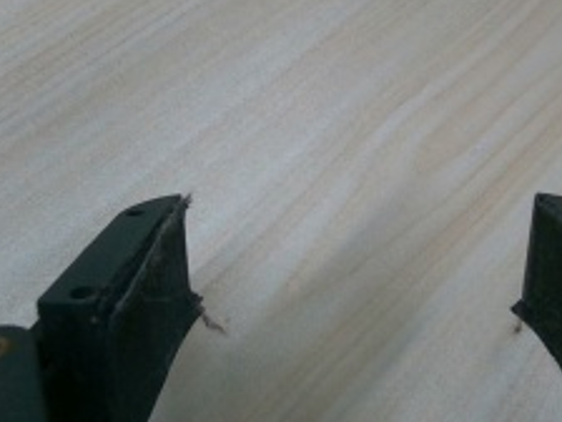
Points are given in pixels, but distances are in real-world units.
How far is pixel (334, 365) located from pixel (309, 227)? Answer: approx 3.2 cm
Please tell me the depth of pixel (91, 259) as seen from the camera. Answer: Its depth is about 7.2 cm.
Compute the norm of the vector from pixel (149, 224) to pixel (23, 141). Answer: It comes to 6.3 cm.
What depth does the camera see pixel (84, 151) at? Answer: About 12.8 cm from the camera.
Along the viewing direction, how far away is pixel (149, 224)? Answer: It's about 8.1 cm away.
please estimate depth for pixel (23, 141) Answer: About 12.7 cm.
Which is farther from the spot the photo was taken from, pixel (334, 365) or pixel (191, 3)? Answer: Pixel (191, 3) is deeper.
Checking: how far is pixel (309, 227) from my camera right now? Answer: 12.9 cm or so.
